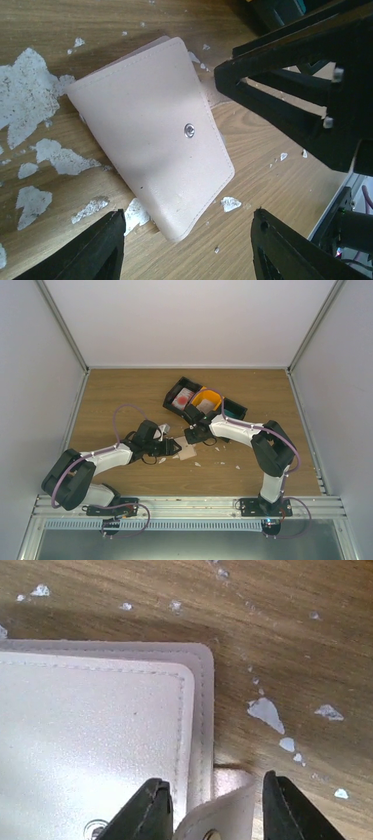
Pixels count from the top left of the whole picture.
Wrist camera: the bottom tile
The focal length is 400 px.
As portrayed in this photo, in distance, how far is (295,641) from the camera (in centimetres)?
11.7

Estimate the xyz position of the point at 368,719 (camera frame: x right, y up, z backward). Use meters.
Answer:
(0.055, -0.006, -0.119)

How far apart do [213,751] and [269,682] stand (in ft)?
0.093

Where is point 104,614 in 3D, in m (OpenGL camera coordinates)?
(-0.025, 0.027, -0.124)

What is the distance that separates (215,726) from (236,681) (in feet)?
0.052

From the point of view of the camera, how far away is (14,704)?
11.8cm

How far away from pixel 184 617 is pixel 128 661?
0.024 metres

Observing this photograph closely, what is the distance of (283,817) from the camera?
2.87 inches

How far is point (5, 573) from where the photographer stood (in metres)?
0.127

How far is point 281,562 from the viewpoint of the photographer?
112 mm

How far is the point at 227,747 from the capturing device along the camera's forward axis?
12.8 cm

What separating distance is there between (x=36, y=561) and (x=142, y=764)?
0.231 ft

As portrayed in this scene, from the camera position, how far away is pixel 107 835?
0.223 feet

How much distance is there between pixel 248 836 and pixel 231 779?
0.018 meters

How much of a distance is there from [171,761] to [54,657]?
43mm

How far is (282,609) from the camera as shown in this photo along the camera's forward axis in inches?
4.53

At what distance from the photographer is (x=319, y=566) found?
0.110m

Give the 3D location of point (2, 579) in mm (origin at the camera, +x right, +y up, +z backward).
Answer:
(-58, 38, -127)
